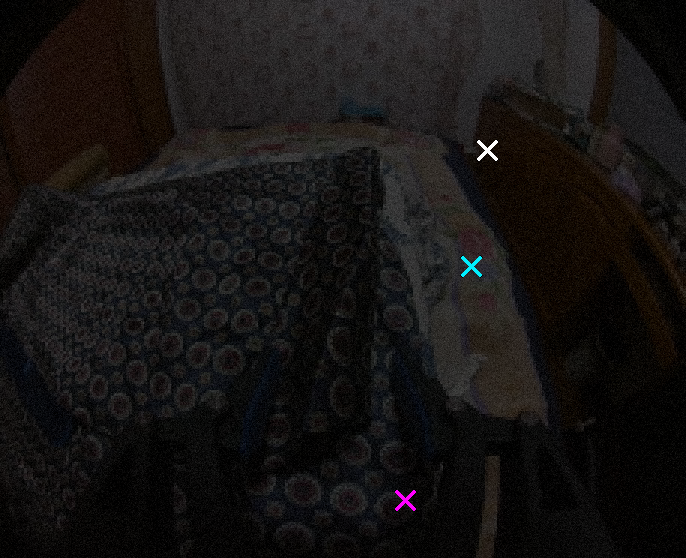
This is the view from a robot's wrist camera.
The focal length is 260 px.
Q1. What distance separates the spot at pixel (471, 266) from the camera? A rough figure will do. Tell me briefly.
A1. Somewhere near 21 in.

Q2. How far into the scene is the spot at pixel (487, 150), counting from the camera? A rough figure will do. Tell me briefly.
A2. Somewhere near 56 in.

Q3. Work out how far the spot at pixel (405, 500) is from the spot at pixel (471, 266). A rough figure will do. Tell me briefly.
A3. Roughly 21 in.

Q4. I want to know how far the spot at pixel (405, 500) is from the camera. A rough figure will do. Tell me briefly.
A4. Close to 3 in.

